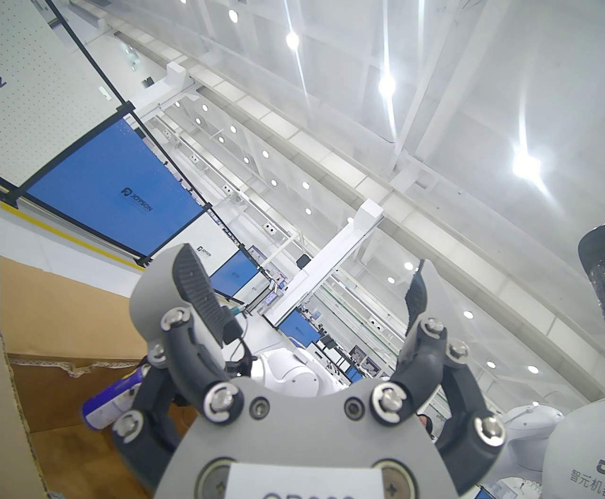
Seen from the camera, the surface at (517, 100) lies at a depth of 4997mm.
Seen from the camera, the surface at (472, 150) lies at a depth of 6561mm.
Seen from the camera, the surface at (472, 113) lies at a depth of 5931mm.
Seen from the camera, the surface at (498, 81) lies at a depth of 5029mm.
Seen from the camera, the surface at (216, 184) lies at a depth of 10456mm.
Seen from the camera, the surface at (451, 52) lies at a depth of 5399mm.
